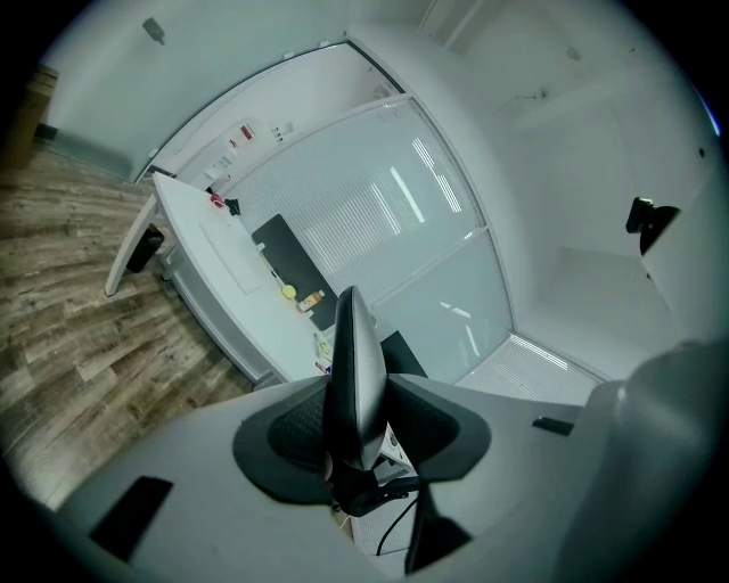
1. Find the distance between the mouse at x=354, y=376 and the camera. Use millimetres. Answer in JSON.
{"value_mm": 90}
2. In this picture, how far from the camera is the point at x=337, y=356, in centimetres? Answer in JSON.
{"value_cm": 9.9}
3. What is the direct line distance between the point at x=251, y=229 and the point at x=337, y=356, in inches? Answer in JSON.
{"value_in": 45.9}
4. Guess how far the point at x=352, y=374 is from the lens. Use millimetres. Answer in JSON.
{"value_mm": 91}
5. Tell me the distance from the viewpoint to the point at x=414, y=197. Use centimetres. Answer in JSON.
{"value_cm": 109.7}
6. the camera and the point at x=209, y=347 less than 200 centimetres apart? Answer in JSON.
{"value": true}
